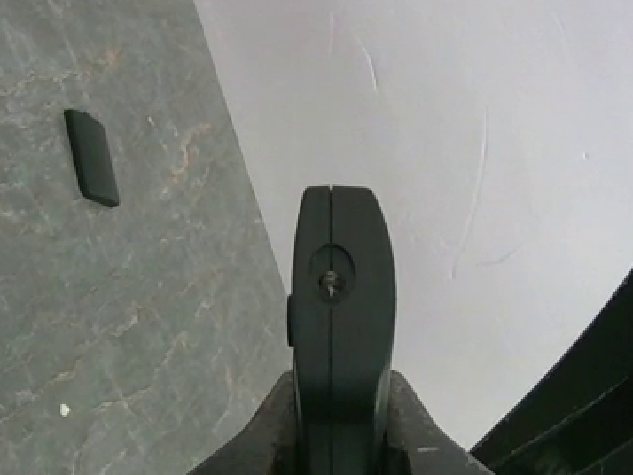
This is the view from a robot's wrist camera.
### I'd like the distance from the camera to the point at (195, 358).
a. 51.0 cm
b. 30.4 cm
a. 51.0 cm

### Find out if the point at (454, 452) is farther than 20 cm from the camera
a. No
b. Yes
a. No

### How far away from the viewer does the point at (327, 210) sit?
a. 9.7 cm
b. 4.8 cm
c. 3.4 cm
d. 6.8 cm
a. 9.7 cm

### Is the point at (414, 227) at a shallower depth than the point at (227, 234)?
a. Yes
b. No
b. No

### Distance of the point at (364, 438) from the lens?
a. 13.3 cm
b. 4.7 cm
c. 9.4 cm
d. 6.7 cm
c. 9.4 cm

### If I drew a straight line from the point at (414, 227) to the point at (227, 234), how long would it be?
a. 35.4 cm
b. 24.0 cm
b. 24.0 cm

### Tell me the distance from the viewpoint to the point at (373, 9).
a. 144.3 cm
b. 79.7 cm
b. 79.7 cm

